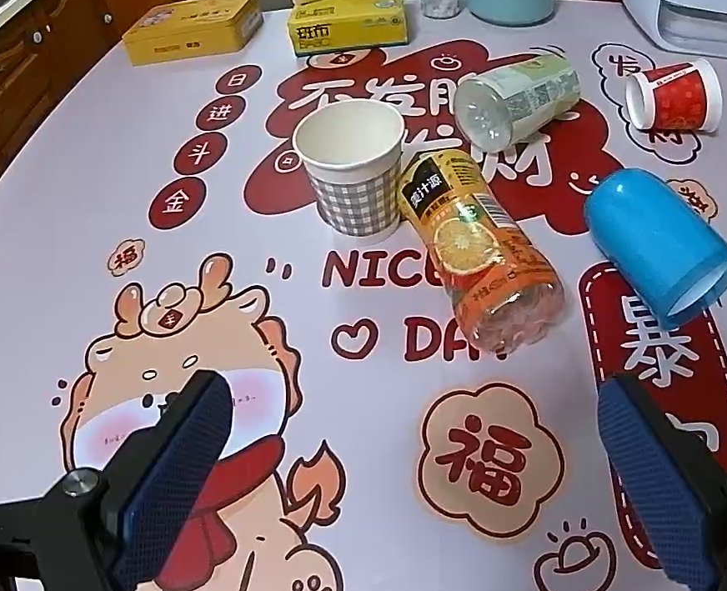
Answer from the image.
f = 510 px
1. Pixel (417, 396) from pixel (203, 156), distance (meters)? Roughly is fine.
0.31 meters
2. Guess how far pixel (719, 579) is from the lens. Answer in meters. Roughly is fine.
0.05 meters
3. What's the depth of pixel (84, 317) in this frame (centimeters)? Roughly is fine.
37 centimeters
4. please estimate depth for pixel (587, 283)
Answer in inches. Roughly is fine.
13 inches
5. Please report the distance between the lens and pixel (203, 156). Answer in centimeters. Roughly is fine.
46 centimeters
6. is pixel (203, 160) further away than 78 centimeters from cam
No
